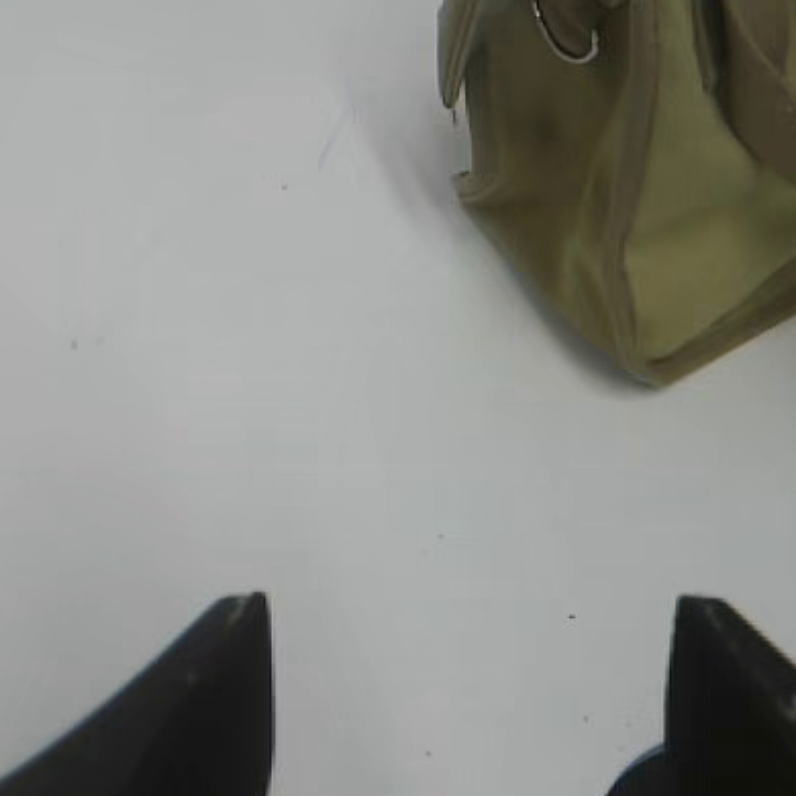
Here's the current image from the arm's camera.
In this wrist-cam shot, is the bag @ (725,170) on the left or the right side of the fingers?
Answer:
right
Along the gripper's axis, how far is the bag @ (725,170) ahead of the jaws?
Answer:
0.270 m
